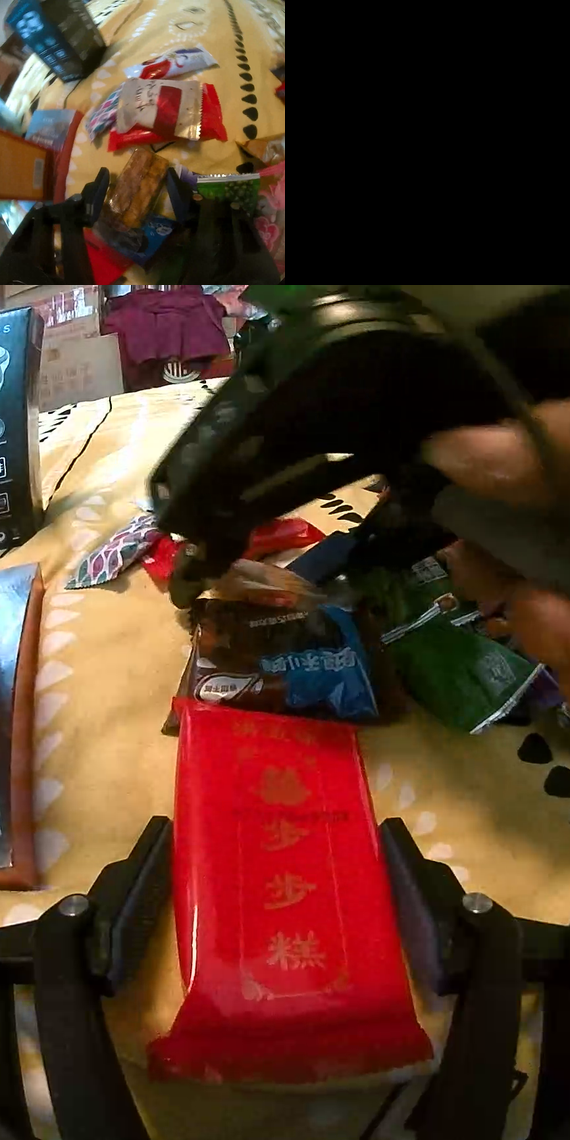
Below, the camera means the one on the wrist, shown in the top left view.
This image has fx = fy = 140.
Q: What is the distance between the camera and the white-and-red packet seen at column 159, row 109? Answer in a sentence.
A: Along the camera's viewing axis, the white-and-red packet seen at column 159, row 109 is 3.6 in out.
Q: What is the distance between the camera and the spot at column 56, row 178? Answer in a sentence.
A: Along the camera's viewing axis, the spot at column 56, row 178 is 5.2 in out.
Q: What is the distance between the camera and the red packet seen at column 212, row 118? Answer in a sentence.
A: Along the camera's viewing axis, the red packet seen at column 212, row 118 is 3.7 in out.
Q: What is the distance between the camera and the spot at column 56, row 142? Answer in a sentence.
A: Along the camera's viewing axis, the spot at column 56, row 142 is 5.6 in out.
